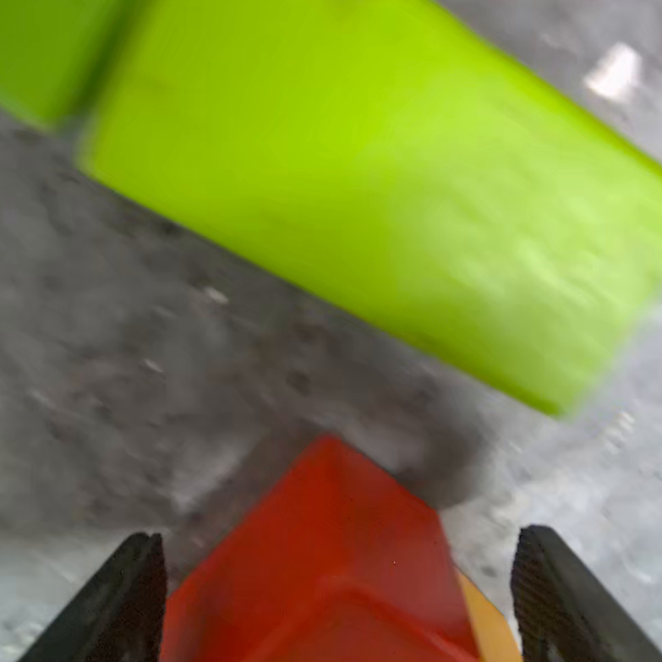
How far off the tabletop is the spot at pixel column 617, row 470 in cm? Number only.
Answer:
0.0
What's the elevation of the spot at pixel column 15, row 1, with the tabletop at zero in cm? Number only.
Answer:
2.9
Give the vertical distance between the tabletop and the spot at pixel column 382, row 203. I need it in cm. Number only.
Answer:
2.9
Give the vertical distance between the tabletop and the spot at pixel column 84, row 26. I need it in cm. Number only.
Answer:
2.9
